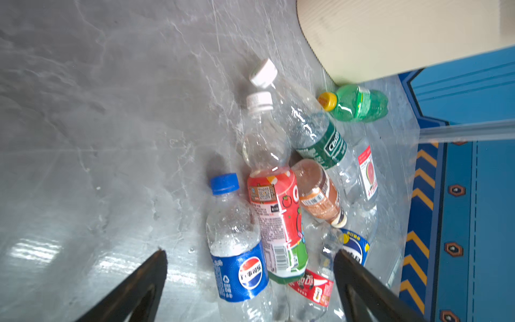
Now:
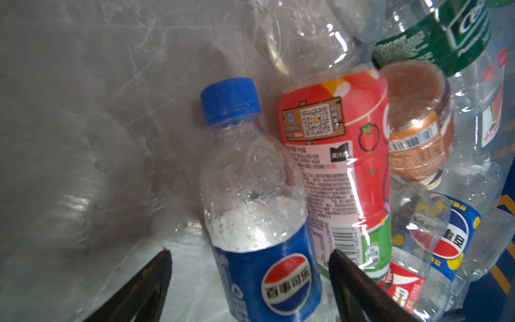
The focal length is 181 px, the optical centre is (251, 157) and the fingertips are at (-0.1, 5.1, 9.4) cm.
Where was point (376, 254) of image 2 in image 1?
[296, 261]
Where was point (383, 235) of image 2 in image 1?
[300, 250]
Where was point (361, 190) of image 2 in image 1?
[286, 226]
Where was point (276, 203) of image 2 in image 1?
[246, 232]
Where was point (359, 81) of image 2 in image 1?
[281, 177]
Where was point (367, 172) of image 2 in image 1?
[288, 217]
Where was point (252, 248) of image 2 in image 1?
[234, 254]
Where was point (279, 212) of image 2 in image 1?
[247, 236]
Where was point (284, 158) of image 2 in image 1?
[250, 211]
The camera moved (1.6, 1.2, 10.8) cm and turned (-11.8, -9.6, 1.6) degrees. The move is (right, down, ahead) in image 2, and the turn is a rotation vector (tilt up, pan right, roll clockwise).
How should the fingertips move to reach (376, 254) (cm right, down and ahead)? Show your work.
Same point in image 1: (296, 261)
Lens distortion: small
Corrected for the turn = (296, 261) rotated by (11.8, 9.6, -1.6) degrees = (327, 219)
Disparity in x = 327 - 376 = -49 px
Pixels from centre = 327 - 251 = 76 px
Depth = (focal length * move right - pixels from centre * move ahead) / disparity = (181 * 1.6 - 76 * 10.8) / (-49) = (289.6 - 820.8) / (-49) = -531.2 / (-49) = 10.8 cm
Right of the camera ≈ 7.5 cm
Down from the camera ≈ 5.4 cm
From the fingertips = (right, down, depth) - fingertips = (7.5, 5.4, 10.8) - (-0.1, 5.1, 9.4) = (7.6, 0.3, 1.4) cm
Would closing now pinch that exact spot? no
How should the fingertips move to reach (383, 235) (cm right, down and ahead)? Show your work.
Same point in image 1: (300, 250)
Lens distortion: small
Corrected for the turn = (300, 250) rotated by (11.8, 9.6, -1.6) degrees = (331, 209)
Disparity in x = 331 - 383 = -52 px
Pixels from centre = 331 - 251 = 80 px
Depth = (focal length * move right - pixels from centre * move ahead) / disparity = (181 * 1.6 - 80 * 10.8) / (-52) = (289.6 - 864) / (-52) = -574.4 / (-52) = 11.0 cm
Right of the camera ≈ 8.1 cm
Down from the camera ≈ 4.4 cm
From the fingertips = (right, down, depth) - fingertips = (8.1, 4.4, 11.0) - (-0.1, 5.1, 9.4) = (8.2, -0.7, 1.6) cm
Would closing now pinch that exact spot? no
